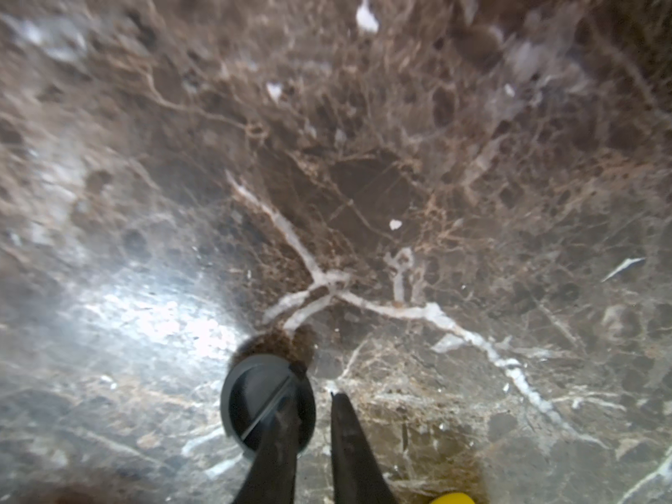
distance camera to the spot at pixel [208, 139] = 8.0 cm
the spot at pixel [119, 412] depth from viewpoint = 10.2 cm
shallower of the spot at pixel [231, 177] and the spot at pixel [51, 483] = The spot at pixel [231, 177]
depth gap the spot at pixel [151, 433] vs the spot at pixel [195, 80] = 3.3 cm
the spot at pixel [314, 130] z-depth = 8.5 cm
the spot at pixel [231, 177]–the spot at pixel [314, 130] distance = 2.9 cm
